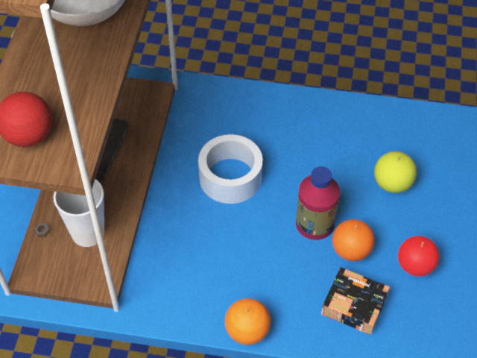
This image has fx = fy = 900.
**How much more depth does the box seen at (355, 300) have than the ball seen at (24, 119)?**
0.24 metres

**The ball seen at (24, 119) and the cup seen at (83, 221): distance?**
0.27 metres

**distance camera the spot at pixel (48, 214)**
1.39 metres

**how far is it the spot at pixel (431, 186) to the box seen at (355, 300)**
0.26 metres

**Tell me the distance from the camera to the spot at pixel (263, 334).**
1.25 metres

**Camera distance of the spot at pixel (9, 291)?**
1.32 metres

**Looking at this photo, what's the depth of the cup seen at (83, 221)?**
1.29 metres

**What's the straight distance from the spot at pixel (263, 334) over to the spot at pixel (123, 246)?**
0.26 metres

